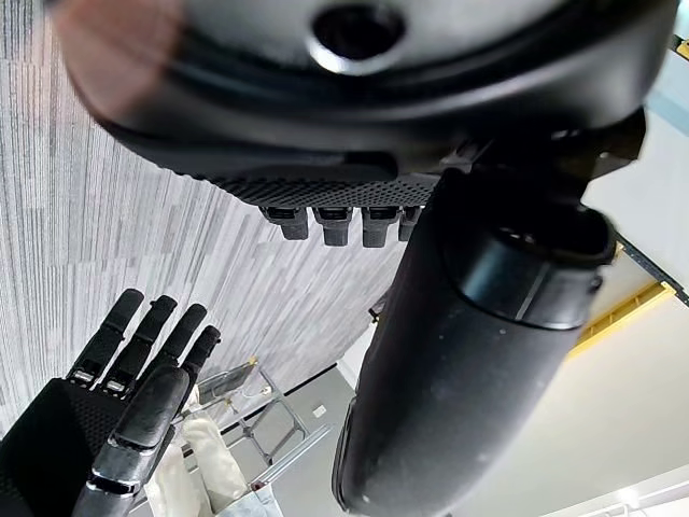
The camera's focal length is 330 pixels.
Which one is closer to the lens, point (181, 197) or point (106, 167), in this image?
Point (106, 167).
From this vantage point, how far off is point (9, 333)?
75.8 centimeters or so.
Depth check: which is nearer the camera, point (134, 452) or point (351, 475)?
Point (351, 475) is the nearer one.
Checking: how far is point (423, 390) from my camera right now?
6.2 centimeters, roughly.
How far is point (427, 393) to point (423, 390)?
Around 0.1 centimeters.
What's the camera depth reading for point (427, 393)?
I'd say 6.2 centimeters.
